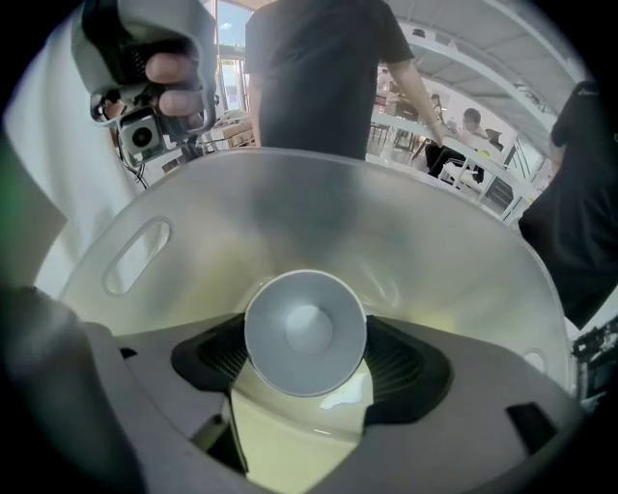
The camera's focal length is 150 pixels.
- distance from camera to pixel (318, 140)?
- Looks like 44.3cm.
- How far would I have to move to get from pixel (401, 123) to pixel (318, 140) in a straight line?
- They're about 48.7cm apart.
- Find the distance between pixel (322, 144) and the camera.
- About 45.2cm from the camera.
